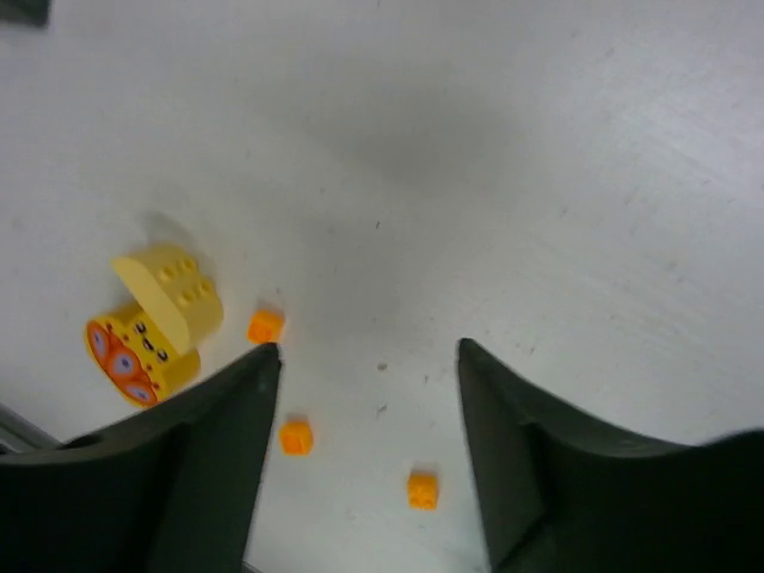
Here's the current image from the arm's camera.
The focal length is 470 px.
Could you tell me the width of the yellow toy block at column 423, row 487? ~1.7 cm.
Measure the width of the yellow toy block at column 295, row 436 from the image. ~1.9 cm.
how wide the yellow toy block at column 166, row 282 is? ~3.4 cm.
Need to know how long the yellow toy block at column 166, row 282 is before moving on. ~5.7 cm.
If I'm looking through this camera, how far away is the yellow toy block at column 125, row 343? ~26.1 cm.
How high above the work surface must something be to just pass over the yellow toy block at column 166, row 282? ~3.2 cm.
